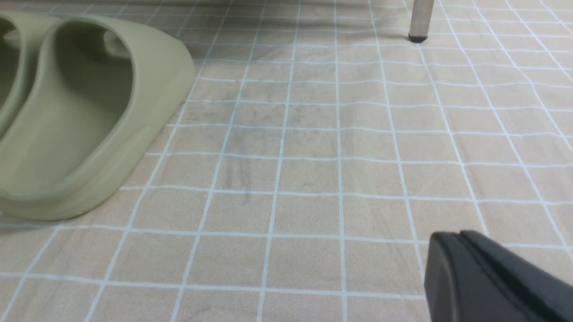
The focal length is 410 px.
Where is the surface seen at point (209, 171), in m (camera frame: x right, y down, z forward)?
(-0.068, 0.002, 0.321)

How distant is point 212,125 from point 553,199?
0.28m

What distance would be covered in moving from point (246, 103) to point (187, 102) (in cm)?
5.7

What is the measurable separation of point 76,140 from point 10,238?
89 mm

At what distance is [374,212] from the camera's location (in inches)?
11.36

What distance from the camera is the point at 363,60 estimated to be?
448 millimetres

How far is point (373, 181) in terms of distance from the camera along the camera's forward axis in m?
0.31

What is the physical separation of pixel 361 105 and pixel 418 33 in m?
0.15

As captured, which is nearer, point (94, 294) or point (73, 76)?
point (94, 294)

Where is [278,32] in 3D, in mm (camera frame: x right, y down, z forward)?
(-20, -169, 504)

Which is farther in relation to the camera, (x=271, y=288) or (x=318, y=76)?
(x=318, y=76)

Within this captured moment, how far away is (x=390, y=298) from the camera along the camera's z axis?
240 millimetres

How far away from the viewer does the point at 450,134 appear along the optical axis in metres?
0.35

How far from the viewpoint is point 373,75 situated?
425 millimetres

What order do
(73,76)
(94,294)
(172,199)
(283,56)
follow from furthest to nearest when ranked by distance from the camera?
(283,56) → (73,76) → (172,199) → (94,294)

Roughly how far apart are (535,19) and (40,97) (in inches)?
22.28

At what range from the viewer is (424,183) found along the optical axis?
0.31 metres

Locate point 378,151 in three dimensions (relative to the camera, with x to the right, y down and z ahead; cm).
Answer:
(7.0, -1.4, 33.6)

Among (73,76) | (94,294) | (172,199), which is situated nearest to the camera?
(94,294)

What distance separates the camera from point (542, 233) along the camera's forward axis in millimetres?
274

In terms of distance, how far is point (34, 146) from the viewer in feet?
1.02

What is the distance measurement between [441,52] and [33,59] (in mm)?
404

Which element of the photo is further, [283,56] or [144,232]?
[283,56]
